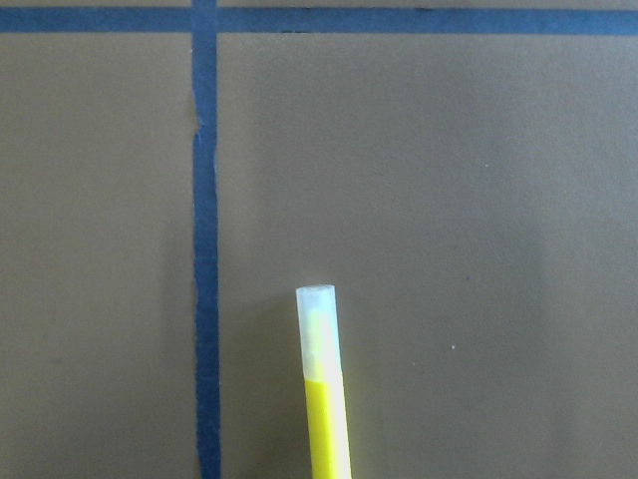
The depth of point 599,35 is 19.0 centimeters.
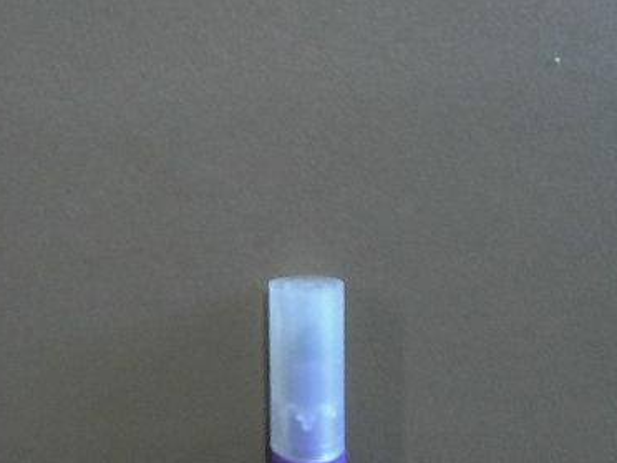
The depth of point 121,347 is 16.8 centimeters.
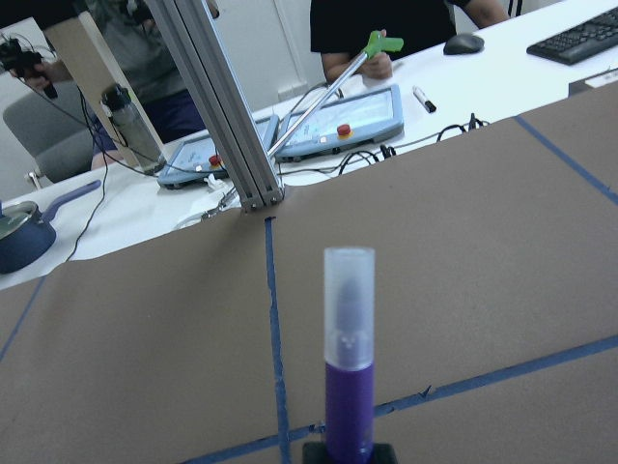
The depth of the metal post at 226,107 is 59.3 centimeters.
